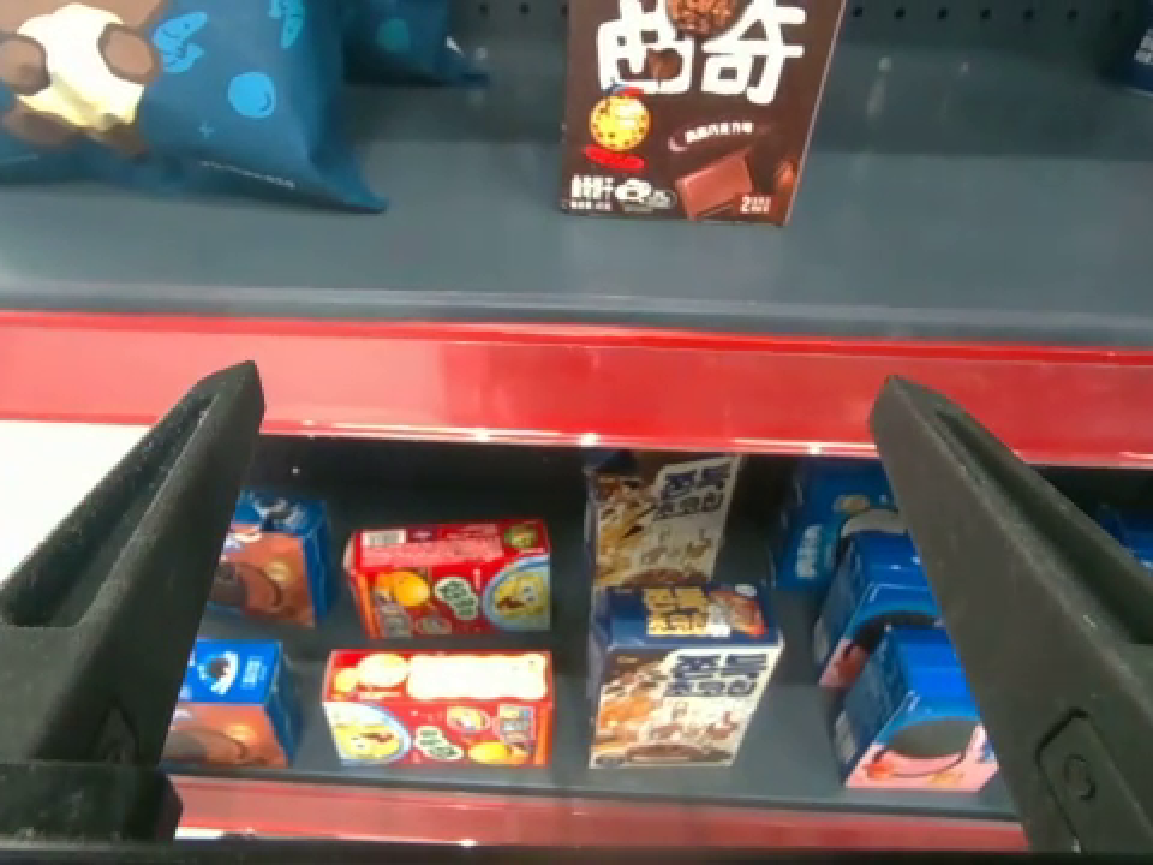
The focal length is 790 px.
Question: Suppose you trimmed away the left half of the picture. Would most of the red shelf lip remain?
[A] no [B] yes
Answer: A

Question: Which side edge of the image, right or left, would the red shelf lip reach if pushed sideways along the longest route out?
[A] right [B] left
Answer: A

